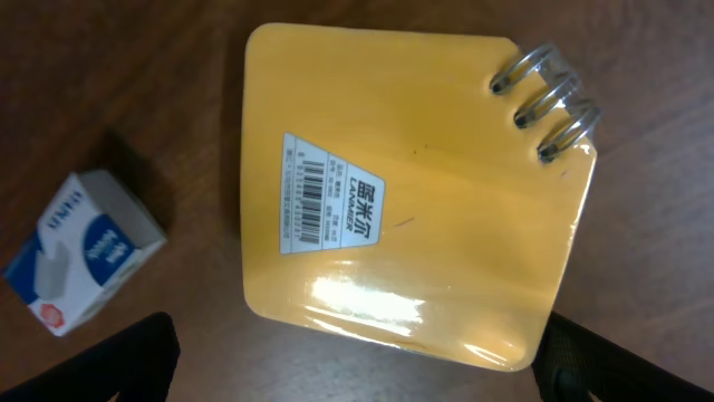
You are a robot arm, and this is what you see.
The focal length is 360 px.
> I want to know how far the yellow spiral notebook at <417, 162> is from the camera. Tell me briefly.
The yellow spiral notebook at <417, 162> lies at roughly 3.2 inches from the camera.
> Before I do anything, I need to know how wide the yellow spiral notebook at <417, 162> is. Tell me briefly.
The real width of the yellow spiral notebook at <417, 162> is roughly 3.1 inches.
